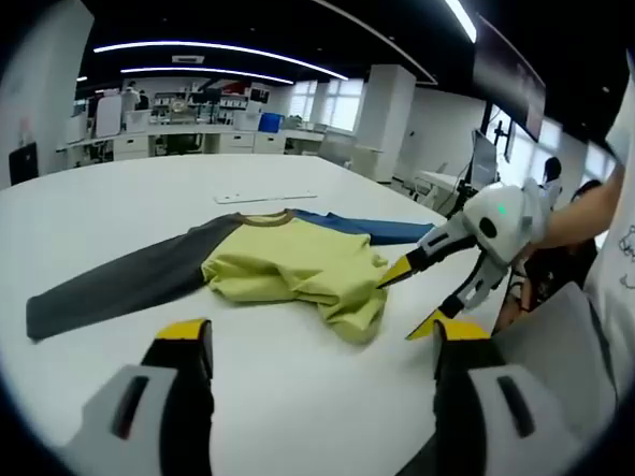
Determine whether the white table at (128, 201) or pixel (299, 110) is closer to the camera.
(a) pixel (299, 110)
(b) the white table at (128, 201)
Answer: (b)
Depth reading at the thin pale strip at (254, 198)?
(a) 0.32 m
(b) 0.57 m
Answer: (b)
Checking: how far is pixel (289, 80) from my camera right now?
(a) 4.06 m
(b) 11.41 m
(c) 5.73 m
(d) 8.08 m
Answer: (c)
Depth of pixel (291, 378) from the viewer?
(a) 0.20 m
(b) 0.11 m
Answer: (a)
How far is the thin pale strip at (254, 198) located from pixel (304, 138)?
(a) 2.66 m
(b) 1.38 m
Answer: (a)
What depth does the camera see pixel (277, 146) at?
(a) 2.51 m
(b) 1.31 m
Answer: (a)
